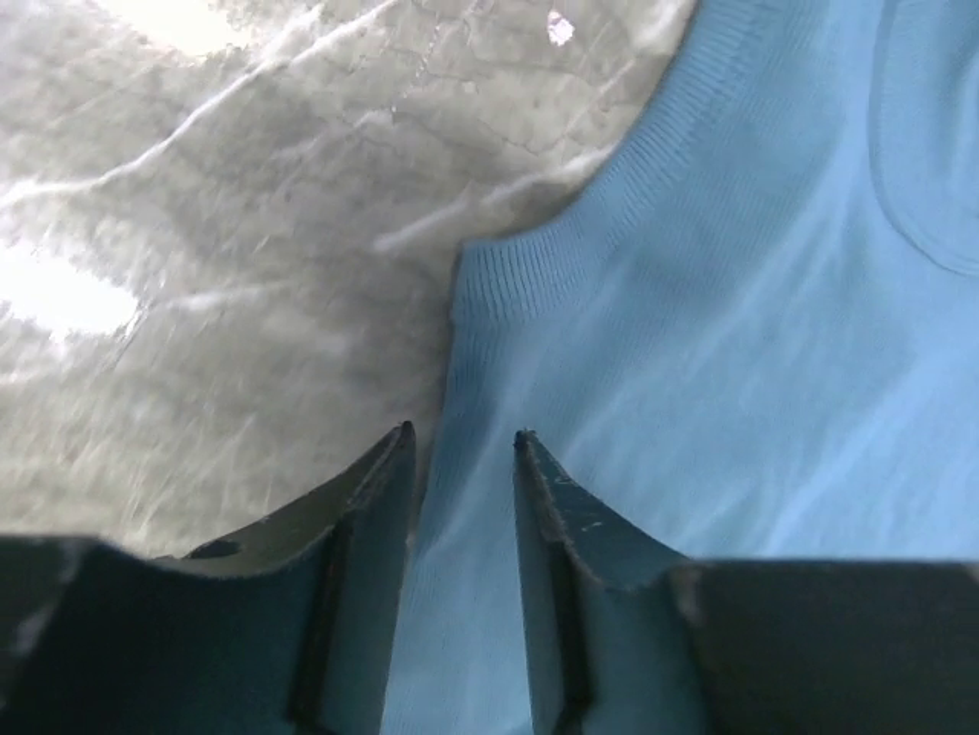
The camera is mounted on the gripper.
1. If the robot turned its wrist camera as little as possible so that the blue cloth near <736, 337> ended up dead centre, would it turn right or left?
right
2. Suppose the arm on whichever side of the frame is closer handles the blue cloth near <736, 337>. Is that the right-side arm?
yes
